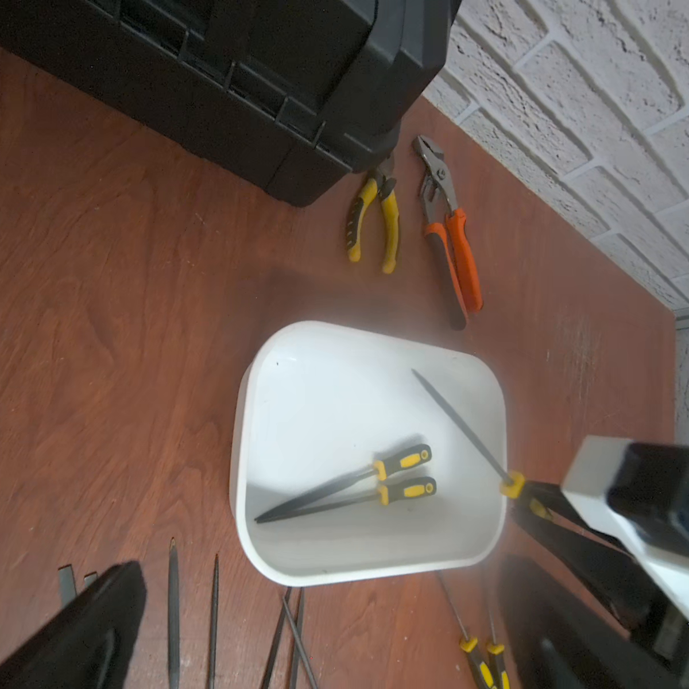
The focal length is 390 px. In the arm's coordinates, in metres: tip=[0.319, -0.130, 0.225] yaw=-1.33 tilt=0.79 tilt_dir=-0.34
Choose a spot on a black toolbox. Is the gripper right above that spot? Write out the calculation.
Black toolbox: at (281, 87)
Spot straight below the gripper: (181, 475)
Error right in the image ≈ 0.025 m
Error up in the image ≈ 0.216 m
Image right, in the arm's axes = (cos(yaw), sin(yaw)) = (cos(-1.33), sin(-1.33)) = (0.238, -0.971)
Image up, in the arm's axes = (-sin(yaw), cos(yaw)) = (0.971, 0.238)
Move = error right × image right + error up × image up = 0.025 × (0.238, -0.971) + 0.216 × (0.971, 0.238) = (0.216, 0.027) m
New position = tip + move = (0.319, -0.130) + (0.216, 0.027) = (0.535, -0.103) m
Distance to move = √(0.216² + 0.027²) = 0.218 m
Lined up (within 0.02 m)? 0.218 ≥ 0.02, so no
